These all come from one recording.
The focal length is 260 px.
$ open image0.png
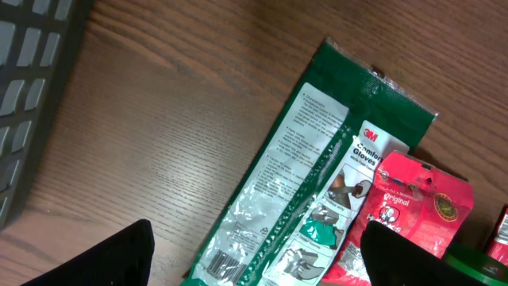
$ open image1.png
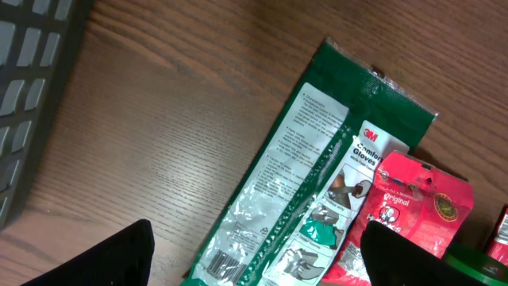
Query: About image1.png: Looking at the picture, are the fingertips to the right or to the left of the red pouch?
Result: left
